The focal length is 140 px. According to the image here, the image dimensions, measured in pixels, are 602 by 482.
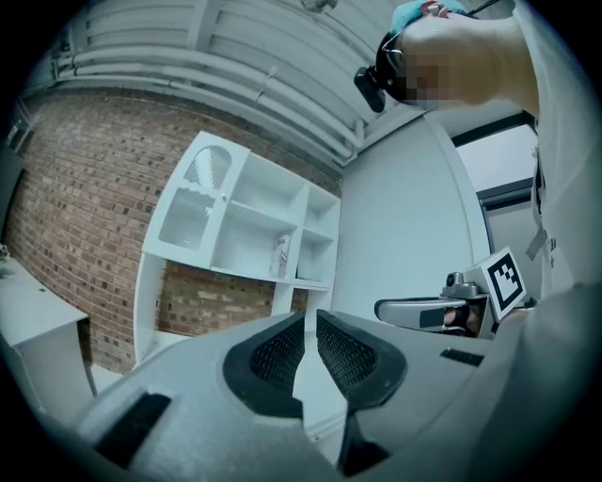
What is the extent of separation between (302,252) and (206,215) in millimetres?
672

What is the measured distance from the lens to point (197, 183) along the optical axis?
1.685 feet

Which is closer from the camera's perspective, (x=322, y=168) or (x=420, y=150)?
(x=420, y=150)

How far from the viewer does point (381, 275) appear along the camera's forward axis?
91.7 centimetres

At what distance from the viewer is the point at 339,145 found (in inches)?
45.07

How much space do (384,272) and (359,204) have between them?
0.656 m

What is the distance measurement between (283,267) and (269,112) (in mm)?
1253

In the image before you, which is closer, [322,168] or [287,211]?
[287,211]

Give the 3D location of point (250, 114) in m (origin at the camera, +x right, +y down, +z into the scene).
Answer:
(-0.483, -1.125, 0.975)

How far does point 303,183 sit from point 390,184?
2.372 ft

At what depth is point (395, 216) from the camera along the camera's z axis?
93.1cm

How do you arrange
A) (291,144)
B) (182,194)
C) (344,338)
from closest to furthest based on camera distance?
1. (344,338)
2. (182,194)
3. (291,144)

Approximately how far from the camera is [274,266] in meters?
0.820

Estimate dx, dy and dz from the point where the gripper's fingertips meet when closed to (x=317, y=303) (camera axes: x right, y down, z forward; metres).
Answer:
(0.077, 0.373, 0.797)

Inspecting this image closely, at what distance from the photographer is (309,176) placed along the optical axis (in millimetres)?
1291

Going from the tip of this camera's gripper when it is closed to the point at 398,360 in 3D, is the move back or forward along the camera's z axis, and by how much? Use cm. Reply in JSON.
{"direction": "back", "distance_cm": 6.7}

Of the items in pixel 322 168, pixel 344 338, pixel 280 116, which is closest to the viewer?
pixel 344 338

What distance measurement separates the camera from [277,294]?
2.757 feet

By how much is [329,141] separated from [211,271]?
137.5 cm

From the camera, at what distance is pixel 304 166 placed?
1.273 m

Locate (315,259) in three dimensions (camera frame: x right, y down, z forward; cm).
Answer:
(7.8, 13.9, 102.9)

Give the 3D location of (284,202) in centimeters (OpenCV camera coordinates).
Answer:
(-15.1, -27.8, 102.7)

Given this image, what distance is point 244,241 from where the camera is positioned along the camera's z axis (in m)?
0.837

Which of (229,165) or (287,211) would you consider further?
(287,211)

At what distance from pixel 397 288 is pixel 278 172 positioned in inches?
41.28

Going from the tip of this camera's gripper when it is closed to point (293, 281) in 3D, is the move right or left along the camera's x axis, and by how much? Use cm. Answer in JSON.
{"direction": "left", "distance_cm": 6.5}

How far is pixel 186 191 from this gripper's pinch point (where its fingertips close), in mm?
694
